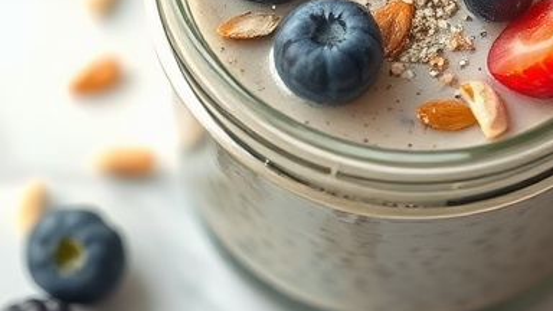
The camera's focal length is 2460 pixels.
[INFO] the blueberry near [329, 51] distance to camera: 358 millimetres
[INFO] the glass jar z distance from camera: 365 millimetres
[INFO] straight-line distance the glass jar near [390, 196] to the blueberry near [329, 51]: 24 millimetres
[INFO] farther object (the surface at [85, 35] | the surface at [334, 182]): the surface at [85, 35]
